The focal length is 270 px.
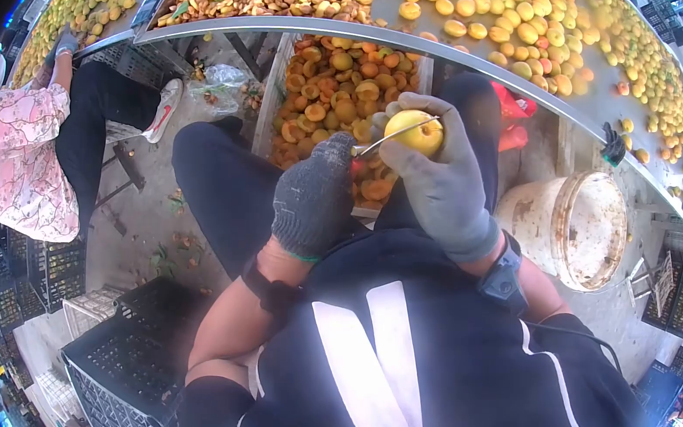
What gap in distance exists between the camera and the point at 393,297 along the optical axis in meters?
0.220

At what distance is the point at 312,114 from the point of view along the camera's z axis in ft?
1.784

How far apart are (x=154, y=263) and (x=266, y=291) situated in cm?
79.0

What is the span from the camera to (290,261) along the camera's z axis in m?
0.264

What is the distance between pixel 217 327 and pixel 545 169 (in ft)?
3.739

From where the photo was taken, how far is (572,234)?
669 millimetres

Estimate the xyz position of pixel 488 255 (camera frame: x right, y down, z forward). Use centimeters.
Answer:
(13.1, 3.7, 21.2)

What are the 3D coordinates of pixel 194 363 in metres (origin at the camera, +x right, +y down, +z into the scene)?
(-0.179, 0.173, 0.245)

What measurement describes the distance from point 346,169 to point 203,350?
25.9 centimetres

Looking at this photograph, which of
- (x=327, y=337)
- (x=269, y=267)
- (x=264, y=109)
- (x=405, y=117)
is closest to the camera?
(x=327, y=337)

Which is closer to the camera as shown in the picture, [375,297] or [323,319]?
[323,319]

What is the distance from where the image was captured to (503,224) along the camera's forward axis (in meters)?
0.736

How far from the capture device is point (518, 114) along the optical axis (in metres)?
0.632

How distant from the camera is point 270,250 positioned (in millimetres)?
273

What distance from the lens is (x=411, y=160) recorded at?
0.650ft

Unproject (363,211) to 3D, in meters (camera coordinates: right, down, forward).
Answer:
(0.043, -0.004, 0.515)

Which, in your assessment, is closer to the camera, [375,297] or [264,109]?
[375,297]

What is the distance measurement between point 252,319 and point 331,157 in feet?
0.598

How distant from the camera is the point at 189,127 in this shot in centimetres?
37.0

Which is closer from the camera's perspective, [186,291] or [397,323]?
[397,323]

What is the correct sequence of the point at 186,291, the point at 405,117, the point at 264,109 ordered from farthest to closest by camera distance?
the point at 186,291 → the point at 264,109 → the point at 405,117

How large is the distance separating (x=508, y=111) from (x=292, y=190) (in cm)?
71.4

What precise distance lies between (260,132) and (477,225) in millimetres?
468
